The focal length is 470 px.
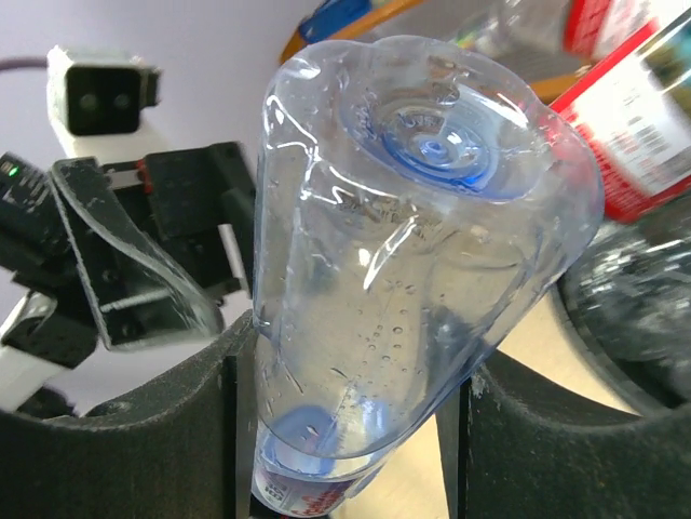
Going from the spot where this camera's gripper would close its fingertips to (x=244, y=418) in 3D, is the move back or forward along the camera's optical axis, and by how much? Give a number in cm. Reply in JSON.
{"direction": "back", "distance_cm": 3.9}

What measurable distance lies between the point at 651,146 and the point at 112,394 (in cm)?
89.3

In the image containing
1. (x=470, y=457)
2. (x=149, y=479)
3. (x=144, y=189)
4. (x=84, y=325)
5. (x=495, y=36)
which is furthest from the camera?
(x=495, y=36)

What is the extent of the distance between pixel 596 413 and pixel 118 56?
11.30 inches

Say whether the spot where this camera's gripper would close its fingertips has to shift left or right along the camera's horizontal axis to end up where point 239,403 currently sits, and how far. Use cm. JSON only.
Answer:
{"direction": "left", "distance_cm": 2.5}

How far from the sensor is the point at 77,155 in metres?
0.26

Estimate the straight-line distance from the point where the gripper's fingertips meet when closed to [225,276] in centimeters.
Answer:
15.7

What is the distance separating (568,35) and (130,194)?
245 mm

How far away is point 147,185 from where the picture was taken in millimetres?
267

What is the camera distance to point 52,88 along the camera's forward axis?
25.3 centimetres

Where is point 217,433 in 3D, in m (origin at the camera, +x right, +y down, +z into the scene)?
(-0.025, 0.034, 0.090)

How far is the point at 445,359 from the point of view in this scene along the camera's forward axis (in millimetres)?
104

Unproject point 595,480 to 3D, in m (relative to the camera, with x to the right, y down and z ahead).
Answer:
(0.029, 0.025, 0.052)

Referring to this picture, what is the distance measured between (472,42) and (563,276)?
0.43 meters

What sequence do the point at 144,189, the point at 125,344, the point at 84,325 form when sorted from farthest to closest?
the point at 84,325, the point at 144,189, the point at 125,344

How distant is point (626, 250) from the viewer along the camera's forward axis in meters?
0.20

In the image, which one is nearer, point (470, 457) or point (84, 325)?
point (470, 457)

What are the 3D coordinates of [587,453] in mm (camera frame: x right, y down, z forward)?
(26, 21, 49)

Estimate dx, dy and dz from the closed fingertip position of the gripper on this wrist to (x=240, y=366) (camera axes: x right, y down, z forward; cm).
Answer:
(-2.5, 0.6, -4.3)

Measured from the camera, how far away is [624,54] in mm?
165

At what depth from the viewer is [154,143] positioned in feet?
0.95

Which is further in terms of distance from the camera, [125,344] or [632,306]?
[125,344]

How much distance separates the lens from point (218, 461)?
9.1cm

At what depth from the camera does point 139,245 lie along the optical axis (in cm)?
22.2

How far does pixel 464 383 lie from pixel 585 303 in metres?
0.14

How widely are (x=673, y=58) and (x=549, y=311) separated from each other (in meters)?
0.12

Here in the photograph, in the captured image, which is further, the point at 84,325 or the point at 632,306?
the point at 84,325
